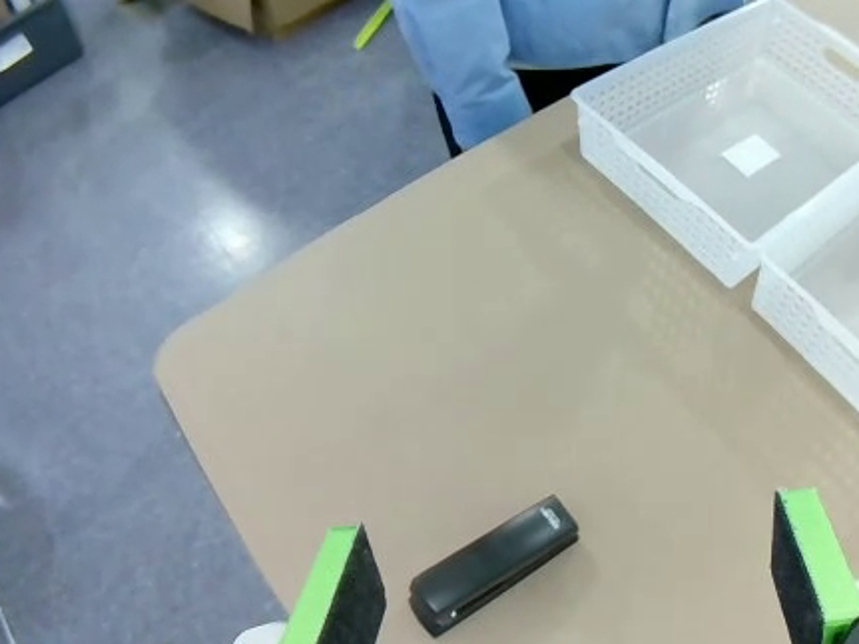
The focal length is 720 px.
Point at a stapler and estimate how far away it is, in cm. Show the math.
Location: (495, 565)
Opposite edges: (414, 614), (567, 513)
Apparent size = sqrt((567 - 414)**2 + (614 - 513)**2) = 183 px
True size ~ 11.7 cm
Distance = focal length * true size / apparent size = 720 * 11.7 / 183 = 46.0 cm
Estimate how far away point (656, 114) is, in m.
0.68
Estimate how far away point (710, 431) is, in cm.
52.3
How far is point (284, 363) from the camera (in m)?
0.56
